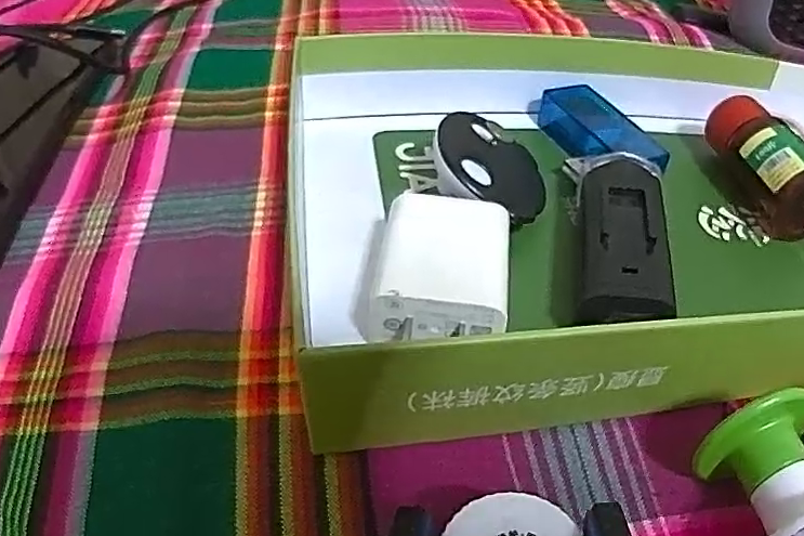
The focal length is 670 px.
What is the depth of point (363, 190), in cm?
20.8
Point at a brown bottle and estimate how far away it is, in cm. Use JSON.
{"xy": [775, 170], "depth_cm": 20.9}
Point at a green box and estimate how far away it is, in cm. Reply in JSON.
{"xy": [613, 376], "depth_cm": 14.7}
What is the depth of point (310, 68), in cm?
21.6
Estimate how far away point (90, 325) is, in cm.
15.9
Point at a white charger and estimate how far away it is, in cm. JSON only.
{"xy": [439, 268], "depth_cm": 15.9}
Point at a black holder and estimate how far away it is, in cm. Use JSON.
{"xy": [620, 246], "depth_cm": 17.5}
